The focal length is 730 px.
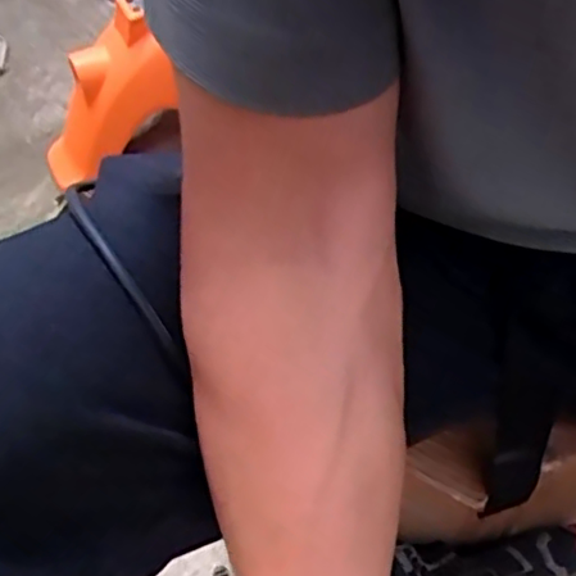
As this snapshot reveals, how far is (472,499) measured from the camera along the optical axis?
47.8 centimetres

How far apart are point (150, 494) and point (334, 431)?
0.078 m

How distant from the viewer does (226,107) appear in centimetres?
23.8

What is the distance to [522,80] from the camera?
0.240m

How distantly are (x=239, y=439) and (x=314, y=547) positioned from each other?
0.167 ft

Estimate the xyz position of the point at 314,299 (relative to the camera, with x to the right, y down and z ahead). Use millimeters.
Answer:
(10, 4, 264)

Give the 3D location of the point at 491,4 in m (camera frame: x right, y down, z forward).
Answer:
(0.061, -0.084, 0.223)

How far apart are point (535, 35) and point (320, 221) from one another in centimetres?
9.0

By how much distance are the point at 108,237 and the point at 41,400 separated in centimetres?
7.3

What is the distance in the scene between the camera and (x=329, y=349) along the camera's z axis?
267 millimetres

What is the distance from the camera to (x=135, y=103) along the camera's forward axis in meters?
0.929

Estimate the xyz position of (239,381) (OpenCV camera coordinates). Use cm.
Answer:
(-1.7, 3.3, 25.7)

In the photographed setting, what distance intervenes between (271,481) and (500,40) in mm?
167

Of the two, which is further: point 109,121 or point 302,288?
point 109,121

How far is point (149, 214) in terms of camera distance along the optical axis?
0.311m

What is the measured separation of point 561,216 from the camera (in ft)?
0.947

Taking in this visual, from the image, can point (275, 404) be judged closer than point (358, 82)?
No

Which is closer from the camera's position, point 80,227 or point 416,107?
point 416,107

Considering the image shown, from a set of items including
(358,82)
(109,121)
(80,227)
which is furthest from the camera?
(109,121)

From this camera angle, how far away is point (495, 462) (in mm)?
447

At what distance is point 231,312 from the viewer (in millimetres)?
256

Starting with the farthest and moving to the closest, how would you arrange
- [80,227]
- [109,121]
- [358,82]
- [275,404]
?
[109,121] > [80,227] > [275,404] > [358,82]

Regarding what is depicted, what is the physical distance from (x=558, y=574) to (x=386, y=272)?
0.419m
